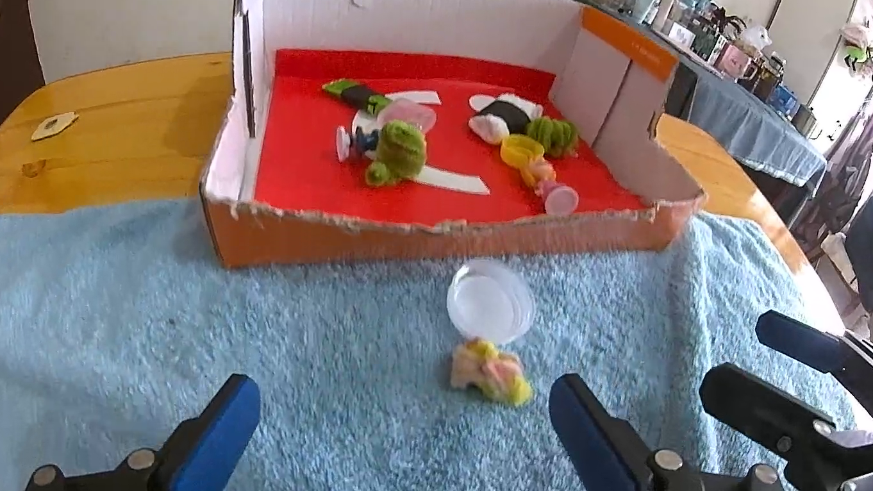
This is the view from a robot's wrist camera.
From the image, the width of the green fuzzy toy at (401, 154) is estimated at one inch.
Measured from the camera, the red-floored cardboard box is ten inches away.
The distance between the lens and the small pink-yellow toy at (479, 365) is six inches.
